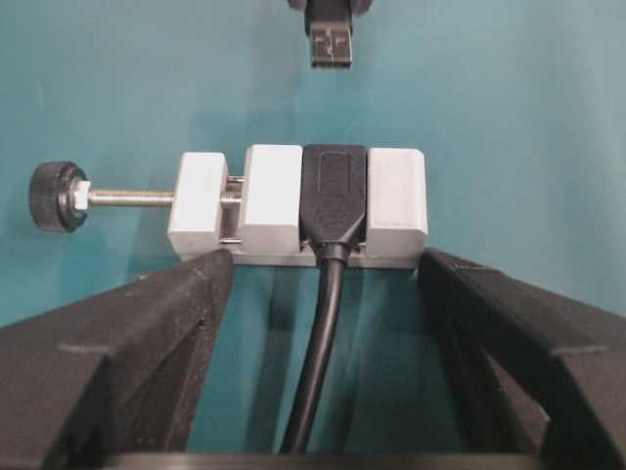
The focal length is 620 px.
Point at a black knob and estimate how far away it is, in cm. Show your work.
Position in the image: (53, 212)
Endpoints: (58, 162), (58, 231)
Size in the image = 231 - 162 = 69 px
Physical size ≈ 1.6 cm
Depth = focal length × physical size / size in the image = 620 × 1.6 / 69 = 14.4 cm
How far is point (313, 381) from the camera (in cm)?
13.8
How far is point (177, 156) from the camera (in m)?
0.172
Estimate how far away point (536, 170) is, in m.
0.165
